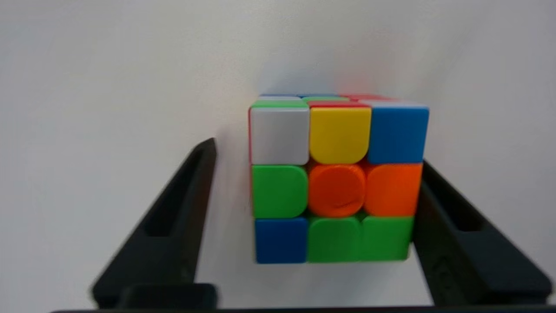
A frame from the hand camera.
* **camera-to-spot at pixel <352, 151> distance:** 0.09 metres
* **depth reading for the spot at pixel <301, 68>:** 0.14 metres
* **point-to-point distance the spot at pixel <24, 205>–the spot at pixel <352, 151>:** 0.18 metres
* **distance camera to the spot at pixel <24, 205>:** 0.15 metres
